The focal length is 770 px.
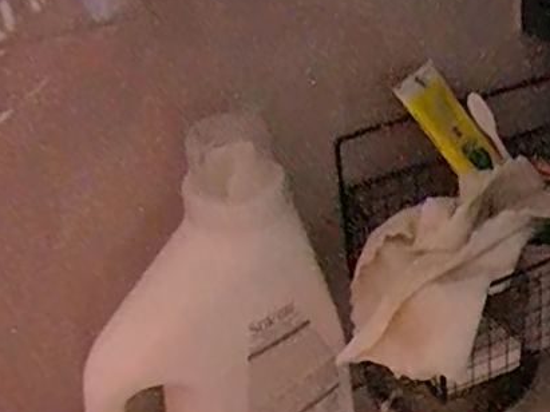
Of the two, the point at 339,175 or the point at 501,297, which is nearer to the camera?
the point at 501,297

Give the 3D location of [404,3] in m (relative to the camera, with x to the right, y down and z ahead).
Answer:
(0.087, -0.136, 0.518)

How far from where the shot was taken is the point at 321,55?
0.489 metres

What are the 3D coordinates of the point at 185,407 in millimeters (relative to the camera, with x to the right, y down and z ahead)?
(-55, 125, 487)

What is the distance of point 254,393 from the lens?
0.498m

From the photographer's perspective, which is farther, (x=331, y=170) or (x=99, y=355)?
(x=331, y=170)

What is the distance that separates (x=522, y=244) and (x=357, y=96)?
0.504ft

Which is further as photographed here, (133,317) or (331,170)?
(331,170)

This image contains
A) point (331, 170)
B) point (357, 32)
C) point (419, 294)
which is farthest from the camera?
point (331, 170)

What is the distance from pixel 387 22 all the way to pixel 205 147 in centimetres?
15.8

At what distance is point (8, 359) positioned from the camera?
591 mm

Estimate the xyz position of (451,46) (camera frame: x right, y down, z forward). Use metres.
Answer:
(0.128, -0.117, 0.555)

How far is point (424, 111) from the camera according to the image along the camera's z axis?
51.6 centimetres

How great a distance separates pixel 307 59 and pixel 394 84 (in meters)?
0.089

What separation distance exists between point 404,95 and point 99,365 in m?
0.260

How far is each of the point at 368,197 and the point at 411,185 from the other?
0.039 metres

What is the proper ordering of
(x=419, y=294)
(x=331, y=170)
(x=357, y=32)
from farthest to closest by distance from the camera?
(x=331, y=170) > (x=357, y=32) > (x=419, y=294)

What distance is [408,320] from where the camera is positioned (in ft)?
1.464

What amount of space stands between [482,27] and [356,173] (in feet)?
0.462

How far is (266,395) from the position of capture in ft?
1.651

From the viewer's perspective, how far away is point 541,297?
47.8 centimetres

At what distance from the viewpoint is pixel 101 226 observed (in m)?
0.510

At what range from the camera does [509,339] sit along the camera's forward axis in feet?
1.576
